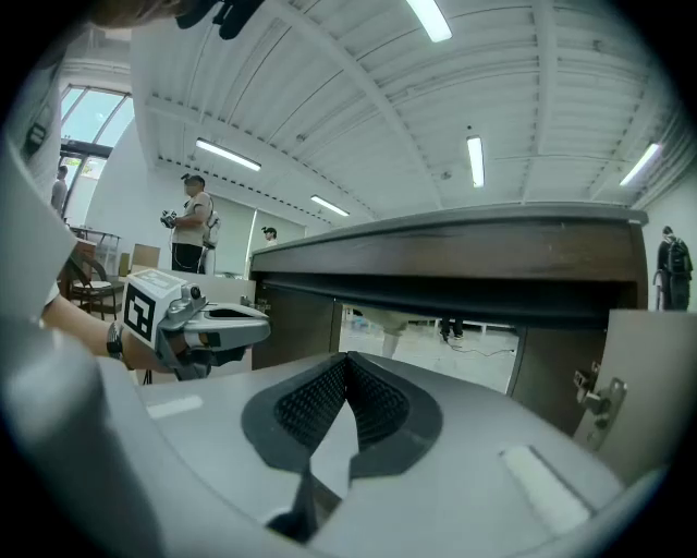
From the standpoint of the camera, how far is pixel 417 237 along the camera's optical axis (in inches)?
6.52

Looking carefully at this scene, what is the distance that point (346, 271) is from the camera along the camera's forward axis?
222 mm

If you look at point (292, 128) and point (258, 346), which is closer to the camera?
point (258, 346)

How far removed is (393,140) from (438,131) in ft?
2.278

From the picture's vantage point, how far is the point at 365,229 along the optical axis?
21.1cm

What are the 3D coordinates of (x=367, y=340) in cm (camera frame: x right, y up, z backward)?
(26.4, -90.2, -212.2)

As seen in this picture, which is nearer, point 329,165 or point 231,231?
point 329,165

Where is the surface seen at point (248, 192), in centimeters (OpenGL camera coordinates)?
(-276.4, 227.2, -391.8)

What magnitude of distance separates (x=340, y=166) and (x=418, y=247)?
3453mm

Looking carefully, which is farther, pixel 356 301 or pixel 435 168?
pixel 435 168

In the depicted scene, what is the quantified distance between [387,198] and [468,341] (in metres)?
3.597

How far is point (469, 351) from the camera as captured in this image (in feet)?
5.608

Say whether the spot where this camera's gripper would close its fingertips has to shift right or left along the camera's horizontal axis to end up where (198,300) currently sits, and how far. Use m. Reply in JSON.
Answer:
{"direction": "left", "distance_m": 0.194}

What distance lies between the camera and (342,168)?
2960 mm

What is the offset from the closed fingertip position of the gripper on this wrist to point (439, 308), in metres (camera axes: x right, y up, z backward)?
(0.105, 0.015, -0.055)

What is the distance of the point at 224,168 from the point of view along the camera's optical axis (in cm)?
288.1

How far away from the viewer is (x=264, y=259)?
41.5cm

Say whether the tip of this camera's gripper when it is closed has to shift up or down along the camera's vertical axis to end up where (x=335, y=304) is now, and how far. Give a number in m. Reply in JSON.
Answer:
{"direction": "down", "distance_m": 0.101}

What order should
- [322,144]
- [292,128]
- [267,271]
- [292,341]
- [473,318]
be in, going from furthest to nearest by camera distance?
[322,144]
[292,128]
[292,341]
[267,271]
[473,318]

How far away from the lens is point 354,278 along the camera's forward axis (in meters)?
0.227

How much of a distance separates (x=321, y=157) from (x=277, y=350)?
10.650 feet

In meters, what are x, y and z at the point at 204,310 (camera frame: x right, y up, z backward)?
(-0.190, -0.048, -0.175)

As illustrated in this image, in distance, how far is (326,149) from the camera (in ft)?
8.125

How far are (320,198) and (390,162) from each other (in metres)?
1.714

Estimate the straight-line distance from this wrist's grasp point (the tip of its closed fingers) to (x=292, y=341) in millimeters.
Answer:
593

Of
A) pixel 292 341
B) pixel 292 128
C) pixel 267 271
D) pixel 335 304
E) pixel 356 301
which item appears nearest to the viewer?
pixel 356 301

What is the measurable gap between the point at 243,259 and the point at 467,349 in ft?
17.264
